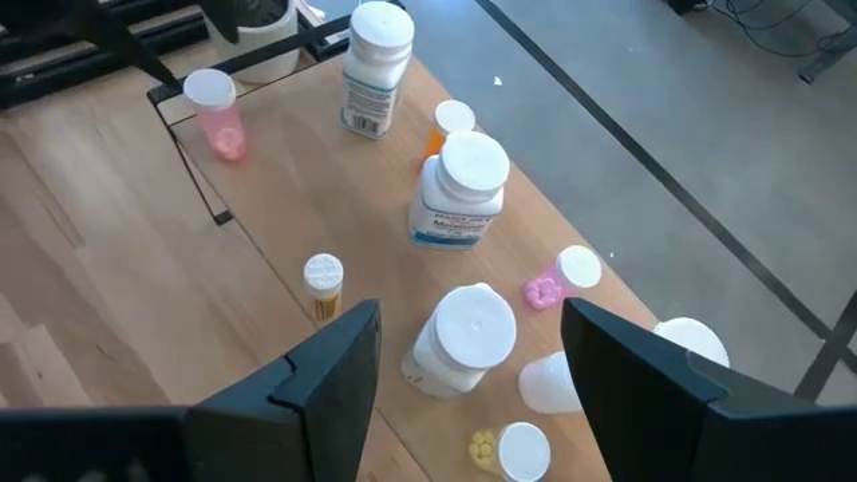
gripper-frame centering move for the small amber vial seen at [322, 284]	Left: 65mm; down: 35mm.
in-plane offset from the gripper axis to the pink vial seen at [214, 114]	Left: 147mm; up: 36mm.
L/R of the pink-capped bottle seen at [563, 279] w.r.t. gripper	Right.
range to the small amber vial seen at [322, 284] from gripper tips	116mm.
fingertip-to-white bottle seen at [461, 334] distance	91mm.
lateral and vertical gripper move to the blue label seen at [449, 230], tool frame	Left: 3mm; down: 34mm.
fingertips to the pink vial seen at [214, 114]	233mm.
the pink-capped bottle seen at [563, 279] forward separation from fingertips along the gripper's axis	136mm.
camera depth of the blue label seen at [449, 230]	274mm.
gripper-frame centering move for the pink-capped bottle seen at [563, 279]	Right: 63mm; down: 55mm.
